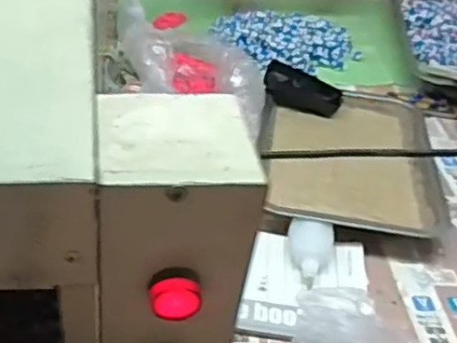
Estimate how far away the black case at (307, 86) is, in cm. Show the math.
Edges: (263, 77), (339, 108)
Actual span ≈ 11.3 cm
Span in the image = √((339 - 263)² + (108 - 77)²) = 82 px
Focal length ≈ 610 px
Distance from the camera = focal length × actual span / span in the image = 610 × 11.3 / 82 = 84.1 cm
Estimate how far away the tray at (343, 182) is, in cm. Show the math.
Edges: (264, 166), (436, 166)
Actual span ≈ 21.4 cm
Span in the image = 436 - 264 = 172 px
Distance from the camera = focal length × actual span / span in the image = 610 × 21.4 / 172 = 75.9 cm
